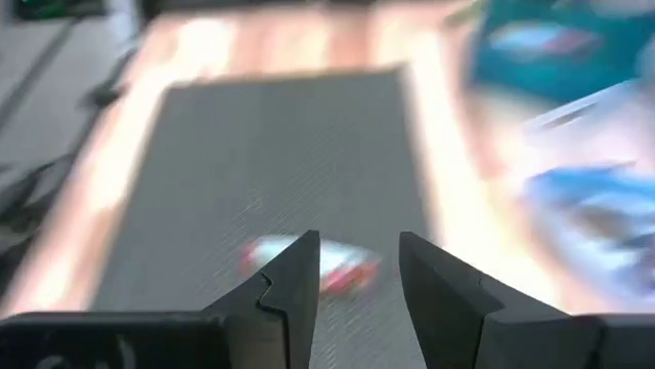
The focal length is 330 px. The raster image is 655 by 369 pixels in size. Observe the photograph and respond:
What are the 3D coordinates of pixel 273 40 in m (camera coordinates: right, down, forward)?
(-0.089, -0.235, 0.533)

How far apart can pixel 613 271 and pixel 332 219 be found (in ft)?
0.845

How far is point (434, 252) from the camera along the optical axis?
0.088 metres

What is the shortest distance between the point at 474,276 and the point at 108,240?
39.9 centimetres

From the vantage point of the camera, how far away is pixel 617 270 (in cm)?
28.7

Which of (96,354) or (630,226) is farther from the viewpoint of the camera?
(630,226)

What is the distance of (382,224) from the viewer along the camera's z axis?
349mm

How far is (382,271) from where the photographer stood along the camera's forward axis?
0.323 metres

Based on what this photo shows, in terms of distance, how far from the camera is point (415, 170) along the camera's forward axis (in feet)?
1.250

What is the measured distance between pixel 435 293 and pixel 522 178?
1.131 feet

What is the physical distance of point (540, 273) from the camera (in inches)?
12.25

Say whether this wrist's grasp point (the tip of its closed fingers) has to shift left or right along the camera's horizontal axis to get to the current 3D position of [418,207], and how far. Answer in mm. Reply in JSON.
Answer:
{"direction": "right", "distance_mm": 84}

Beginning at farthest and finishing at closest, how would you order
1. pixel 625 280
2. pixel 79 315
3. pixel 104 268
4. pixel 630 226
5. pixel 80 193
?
pixel 80 193
pixel 104 268
pixel 630 226
pixel 625 280
pixel 79 315

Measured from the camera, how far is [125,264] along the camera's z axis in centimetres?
34.6

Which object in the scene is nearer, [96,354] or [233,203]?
[96,354]

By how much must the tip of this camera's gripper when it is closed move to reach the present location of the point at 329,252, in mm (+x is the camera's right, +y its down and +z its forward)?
(-11, 44, 209)

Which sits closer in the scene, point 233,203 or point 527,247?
point 527,247

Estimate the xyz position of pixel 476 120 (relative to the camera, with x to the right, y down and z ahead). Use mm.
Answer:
(183, -83, 414)

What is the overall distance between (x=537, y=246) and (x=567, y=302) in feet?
0.179

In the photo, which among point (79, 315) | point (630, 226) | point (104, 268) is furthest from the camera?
point (104, 268)

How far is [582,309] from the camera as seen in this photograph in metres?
0.292

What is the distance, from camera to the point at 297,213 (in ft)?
1.190

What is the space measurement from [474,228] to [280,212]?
0.203m

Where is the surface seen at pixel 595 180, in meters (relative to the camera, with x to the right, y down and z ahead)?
(0.253, -0.006, 0.314)

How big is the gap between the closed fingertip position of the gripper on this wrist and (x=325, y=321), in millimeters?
219

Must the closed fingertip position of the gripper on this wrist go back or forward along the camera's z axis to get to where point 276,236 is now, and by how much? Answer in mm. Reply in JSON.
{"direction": "forward", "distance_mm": 240}

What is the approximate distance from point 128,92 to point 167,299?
335 millimetres
